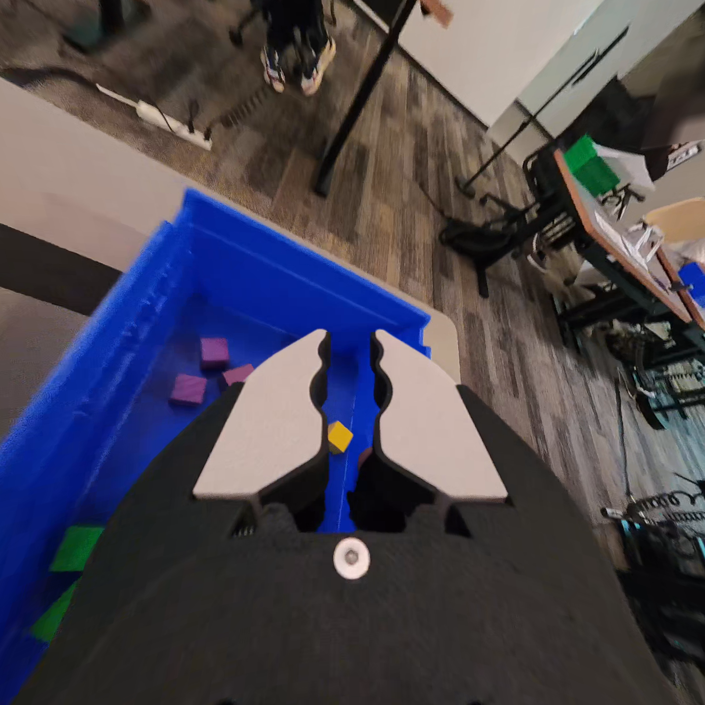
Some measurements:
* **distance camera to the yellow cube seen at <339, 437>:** 270 mm.
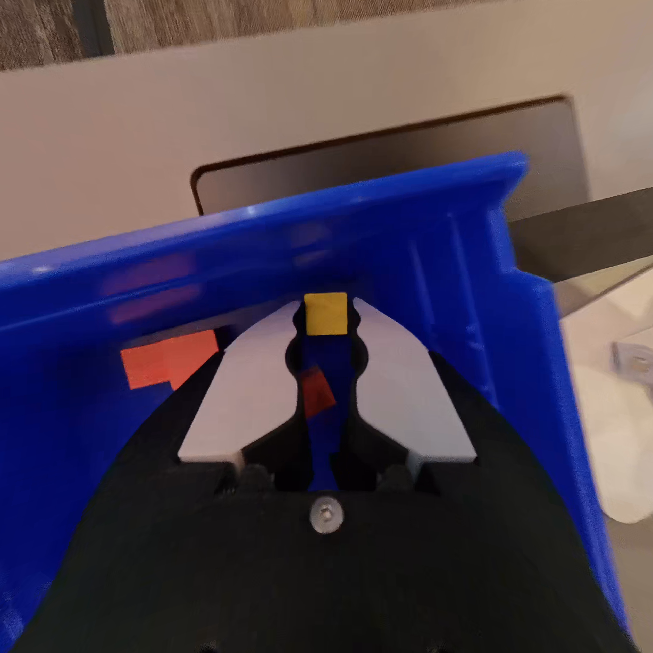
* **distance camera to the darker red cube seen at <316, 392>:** 155 mm.
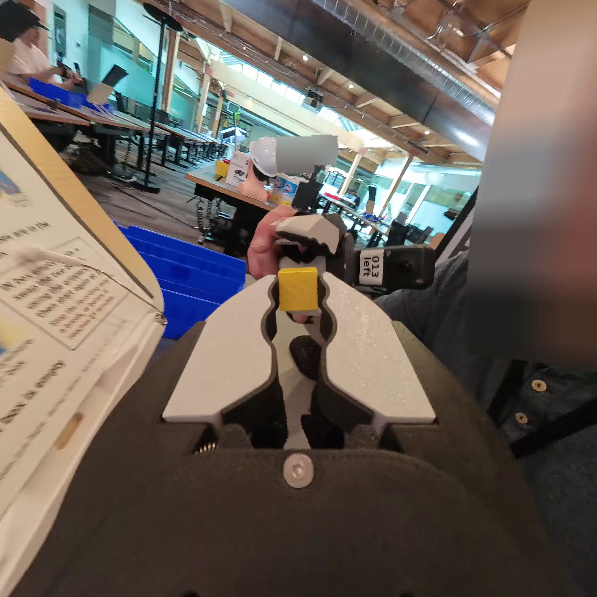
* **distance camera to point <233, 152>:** 1768 mm.
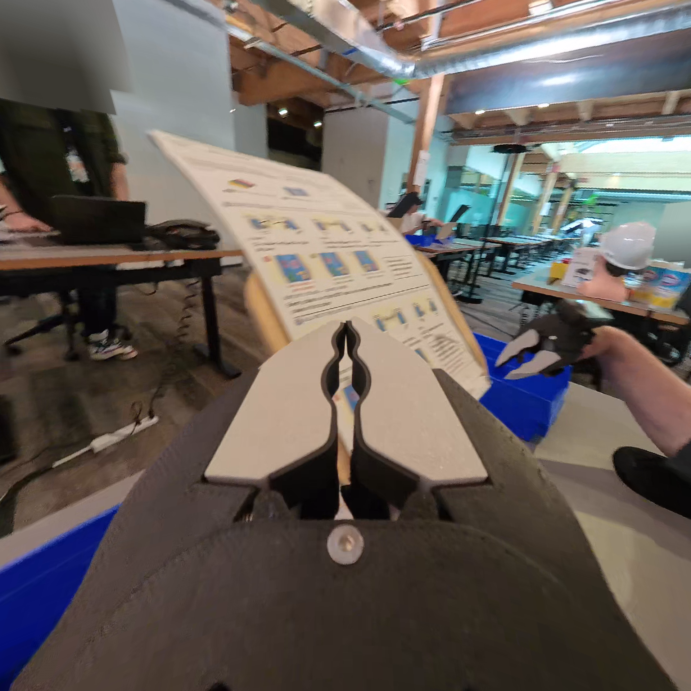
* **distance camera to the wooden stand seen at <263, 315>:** 244 mm.
